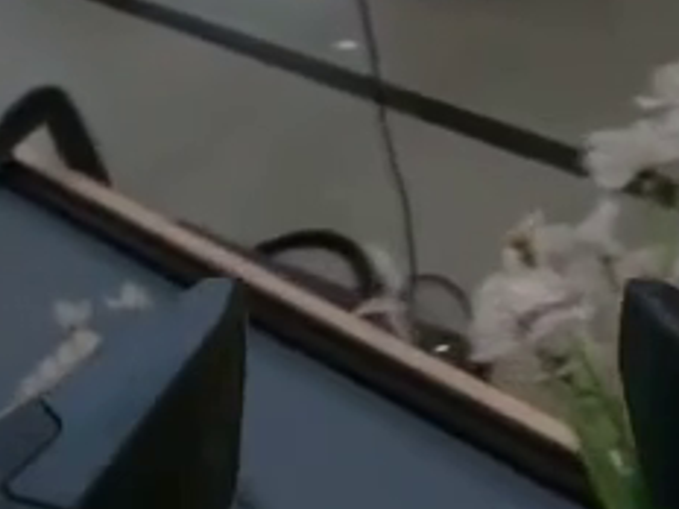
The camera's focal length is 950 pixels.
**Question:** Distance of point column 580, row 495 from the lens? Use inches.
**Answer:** 21.0 in

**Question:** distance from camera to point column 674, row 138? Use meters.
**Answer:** 0.277 m

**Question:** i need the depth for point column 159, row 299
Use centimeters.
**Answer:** 67.5 cm

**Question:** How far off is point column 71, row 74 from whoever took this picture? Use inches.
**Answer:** 93.8 in

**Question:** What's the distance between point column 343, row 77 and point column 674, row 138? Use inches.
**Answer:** 78.2 in

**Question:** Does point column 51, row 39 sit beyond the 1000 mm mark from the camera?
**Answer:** yes

